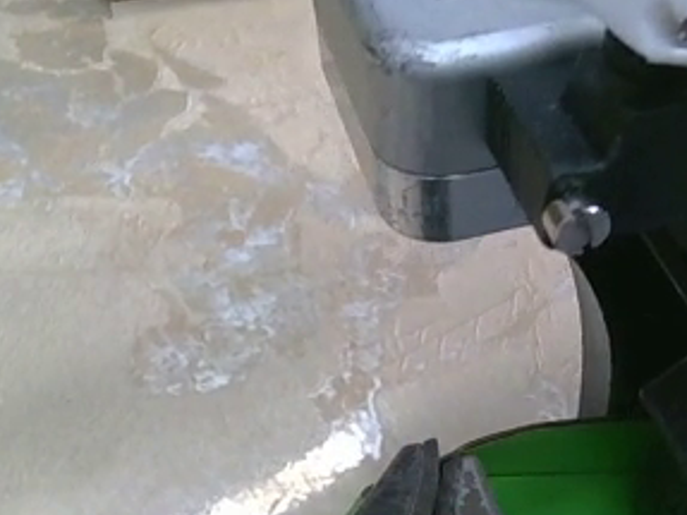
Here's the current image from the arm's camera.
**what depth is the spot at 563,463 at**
Approximately 17.2 cm.

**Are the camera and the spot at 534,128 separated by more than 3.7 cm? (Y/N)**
Y

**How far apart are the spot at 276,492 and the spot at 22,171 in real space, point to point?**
My estimate is 11.8 cm.

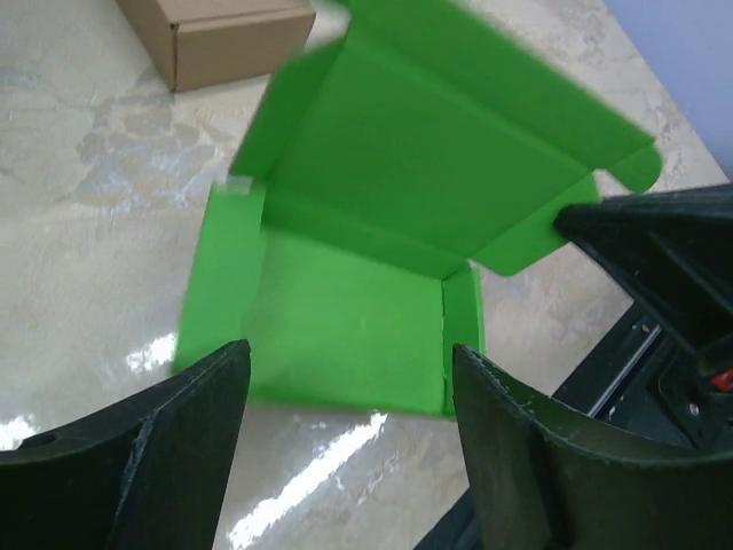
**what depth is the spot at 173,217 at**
Approximately 25.6 cm.

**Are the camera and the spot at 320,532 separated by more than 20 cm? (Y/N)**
Y

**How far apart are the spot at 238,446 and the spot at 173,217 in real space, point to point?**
My estimate is 13.3 cm.

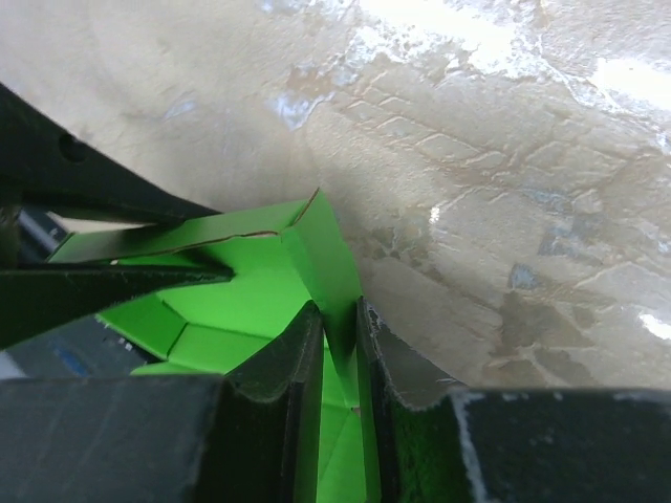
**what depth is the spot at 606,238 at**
Approximately 12.0 cm.

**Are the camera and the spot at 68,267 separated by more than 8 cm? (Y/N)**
Y

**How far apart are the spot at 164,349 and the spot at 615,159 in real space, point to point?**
My estimate is 21.9 cm.

